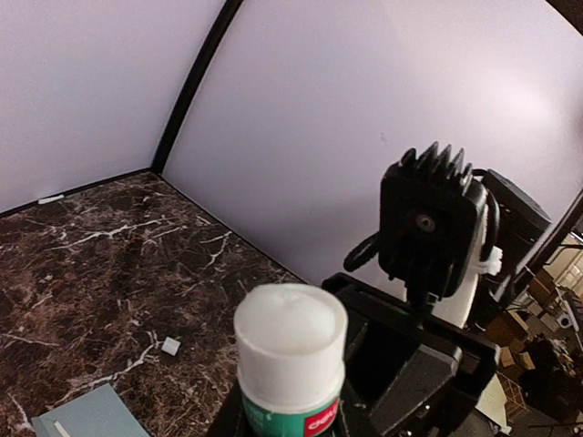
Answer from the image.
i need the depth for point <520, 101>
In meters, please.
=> 0.535m
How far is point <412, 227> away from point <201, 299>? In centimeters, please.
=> 50.9cm
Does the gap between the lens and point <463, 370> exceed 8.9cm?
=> Yes
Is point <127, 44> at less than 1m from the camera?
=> Yes
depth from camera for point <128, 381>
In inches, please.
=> 13.9in
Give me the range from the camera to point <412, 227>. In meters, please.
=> 0.108m
